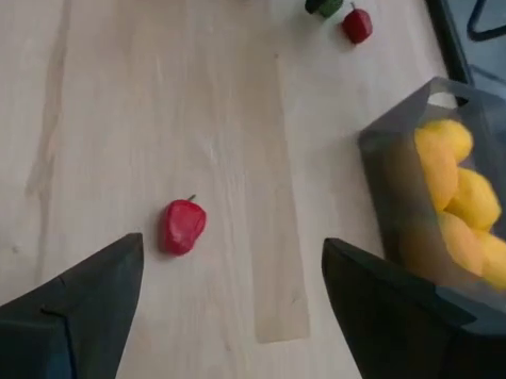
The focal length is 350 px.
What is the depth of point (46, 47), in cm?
23.9
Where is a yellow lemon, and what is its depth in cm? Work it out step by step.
Position in the image: (502, 273)
Edges: (495, 236), (505, 289)
Apparent span = √((505 - 495)² + (289 - 236)²) = 54 px
True span ≈ 4.6 cm
Distance = focal length · true span / apparent span = 350 · 4.6 / 54 = 29.8 cm
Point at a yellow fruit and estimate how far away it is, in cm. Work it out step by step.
Position in the image: (450, 129)
Edges: (437, 120), (469, 153)
Apparent span = √((469 - 437)² + (153 - 120)²) = 46 px
True span ≈ 4.6 cm
Distance = focal length · true span / apparent span = 350 · 4.6 / 46 = 35.0 cm
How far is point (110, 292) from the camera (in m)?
0.076
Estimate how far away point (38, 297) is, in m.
0.064
